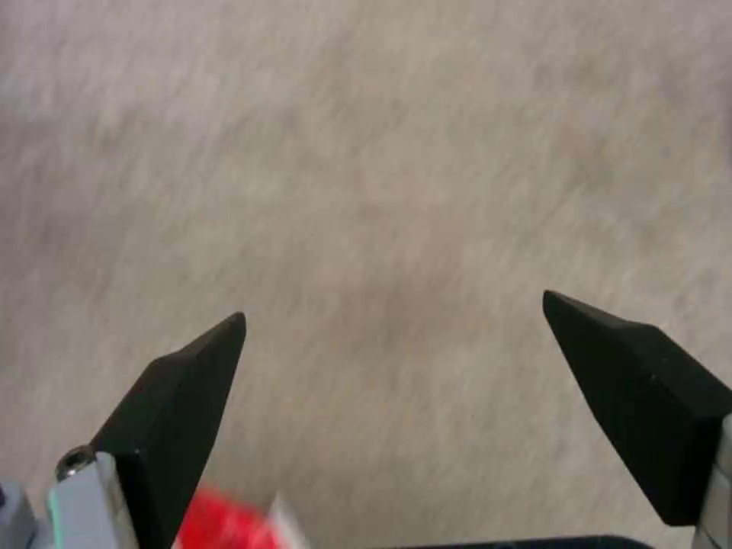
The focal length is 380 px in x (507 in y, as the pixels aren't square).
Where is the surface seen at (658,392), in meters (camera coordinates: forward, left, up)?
(0.082, -0.064, -0.020)

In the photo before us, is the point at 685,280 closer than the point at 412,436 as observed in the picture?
No

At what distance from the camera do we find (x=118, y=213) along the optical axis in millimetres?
264

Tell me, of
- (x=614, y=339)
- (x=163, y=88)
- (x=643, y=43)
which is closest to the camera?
(x=614, y=339)

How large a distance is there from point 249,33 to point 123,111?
110mm

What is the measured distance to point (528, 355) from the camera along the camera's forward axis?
0.957 feet

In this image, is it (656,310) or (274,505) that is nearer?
(274,505)

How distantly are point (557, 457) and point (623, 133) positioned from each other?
248 millimetres

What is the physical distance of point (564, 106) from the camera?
0.359 meters

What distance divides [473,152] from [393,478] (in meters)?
0.212

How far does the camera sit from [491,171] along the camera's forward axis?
1.073ft

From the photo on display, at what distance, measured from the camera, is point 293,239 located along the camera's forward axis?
0.282m

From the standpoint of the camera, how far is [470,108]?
13.37 inches

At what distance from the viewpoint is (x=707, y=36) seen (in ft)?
1.371

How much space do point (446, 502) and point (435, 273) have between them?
124 mm

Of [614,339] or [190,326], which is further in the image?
[190,326]

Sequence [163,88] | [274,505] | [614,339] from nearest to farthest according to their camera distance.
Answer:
[614,339]
[274,505]
[163,88]

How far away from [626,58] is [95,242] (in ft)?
1.646

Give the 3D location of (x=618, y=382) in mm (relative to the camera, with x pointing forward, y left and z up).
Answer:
(94, -64, -21)

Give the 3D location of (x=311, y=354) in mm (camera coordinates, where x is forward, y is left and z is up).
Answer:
(264, 38, -44)

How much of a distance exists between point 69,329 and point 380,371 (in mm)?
206

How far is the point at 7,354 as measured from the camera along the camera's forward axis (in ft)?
0.762

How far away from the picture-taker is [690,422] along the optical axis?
0.074m
